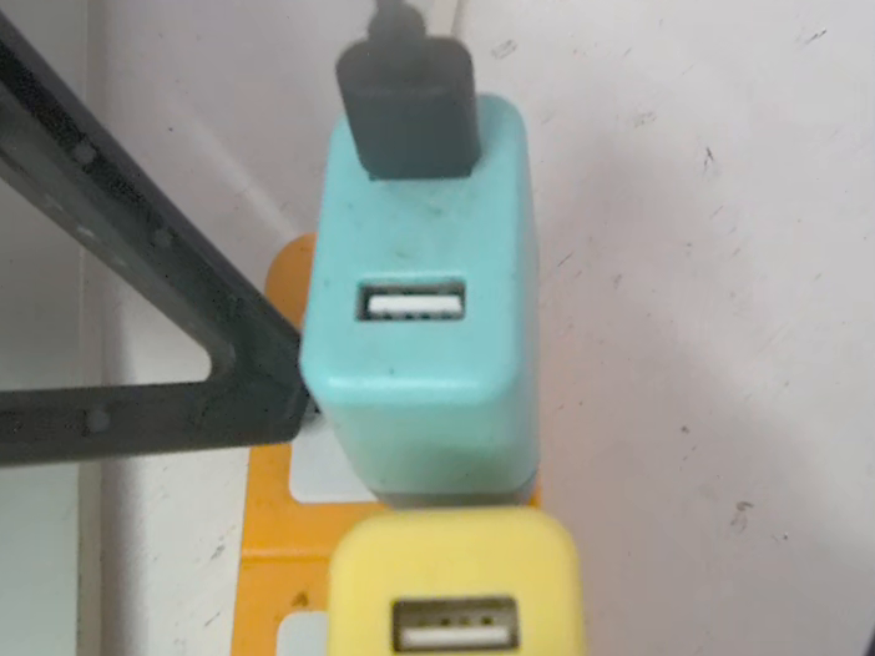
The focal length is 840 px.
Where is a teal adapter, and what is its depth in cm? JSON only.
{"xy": [424, 253], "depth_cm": 9.4}
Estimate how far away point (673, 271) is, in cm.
18.1
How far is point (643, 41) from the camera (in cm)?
20.9
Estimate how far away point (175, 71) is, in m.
0.213
